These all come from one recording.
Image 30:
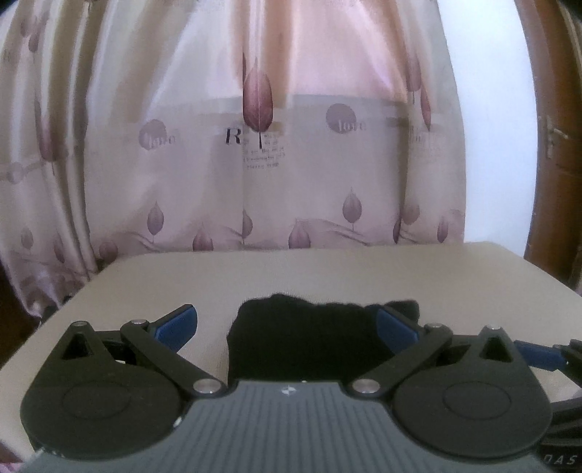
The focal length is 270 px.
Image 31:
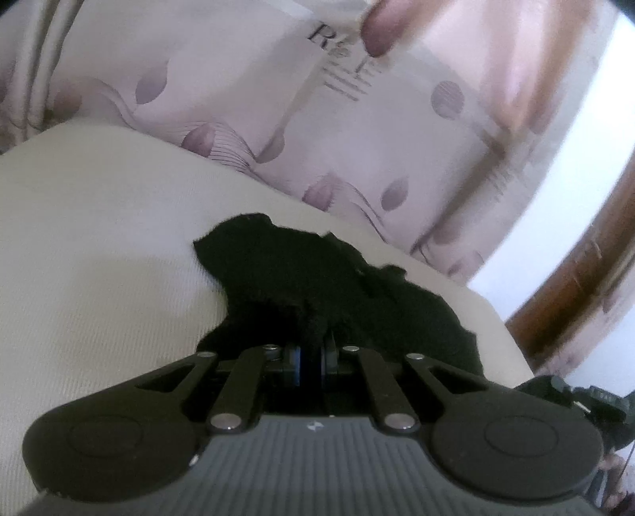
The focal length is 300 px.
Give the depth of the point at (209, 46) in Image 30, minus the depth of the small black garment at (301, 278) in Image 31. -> 15.7cm.
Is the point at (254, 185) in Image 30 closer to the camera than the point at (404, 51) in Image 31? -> Nope.
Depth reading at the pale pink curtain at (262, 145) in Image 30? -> 58.7cm.
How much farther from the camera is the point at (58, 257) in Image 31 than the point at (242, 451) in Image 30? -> 16.2cm.
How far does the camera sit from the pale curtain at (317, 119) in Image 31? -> 47.3cm.
